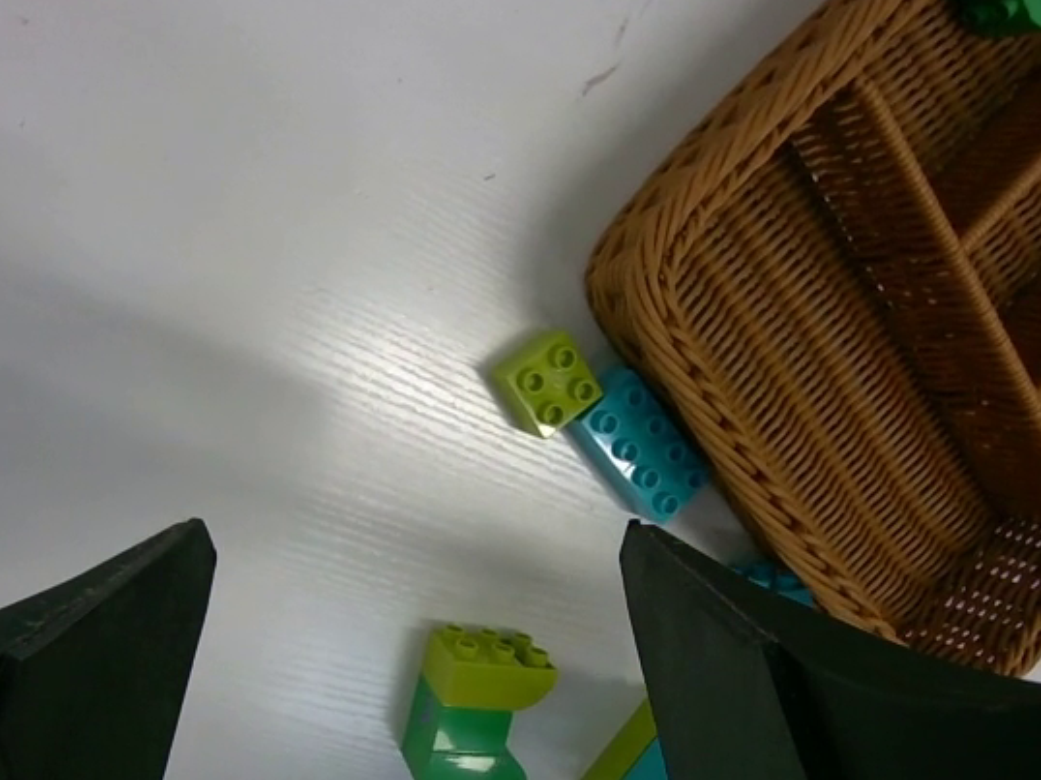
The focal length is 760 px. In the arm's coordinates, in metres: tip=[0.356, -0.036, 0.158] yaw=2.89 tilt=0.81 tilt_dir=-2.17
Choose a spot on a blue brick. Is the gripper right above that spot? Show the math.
Blue brick: pixel (627, 434)
Spot straight below the gripper: (297, 448)
Gap right in the picture ~ 0.132 m
Gap up in the picture ~ 0.001 m
Picture right, in the arm's axes = (cos(yaw), sin(yaw)) = (cos(2.89), sin(2.89)) = (-0.969, 0.249)
Picture up, in the arm's axes = (-sin(yaw), cos(yaw)) = (-0.249, -0.969)
Move = gap right * picture right + gap up * picture up = 0.132 * (-0.969, 0.249) + 0.001 * (-0.249, -0.969) = (-0.128, 0.032) m
Goal = tip + move = (0.356, -0.036) + (-0.128, 0.032) = (0.228, -0.004) m
Length of the move = sqrt((-0.128)**2 + 0.032**2) = 0.132 m
Lined up (within 0.02 m)? 0.132 >= 0.02, so no
